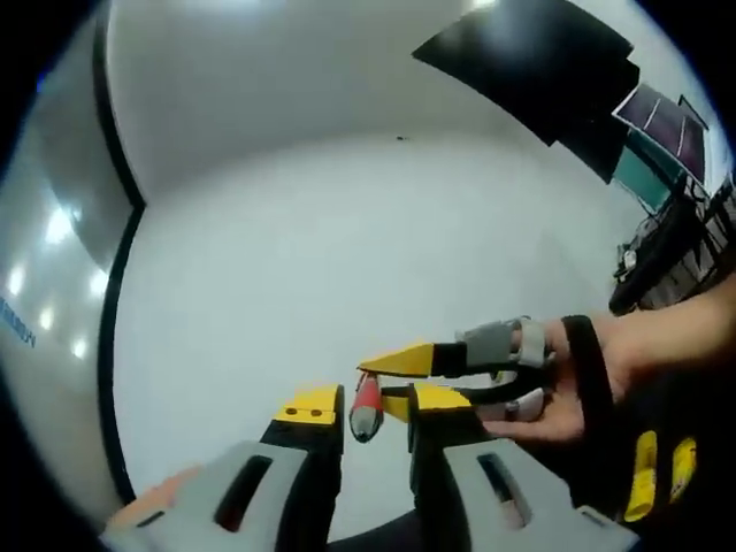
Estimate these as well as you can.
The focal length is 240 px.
Is it point 442,251 or point 547,159 that's closer to the camera? Answer: point 442,251
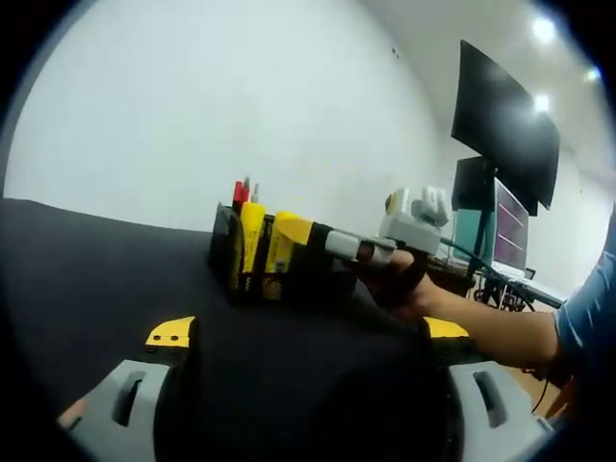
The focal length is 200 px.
Is it point 374,69 or point 354,336 that's closer to the camera? Answer: point 354,336
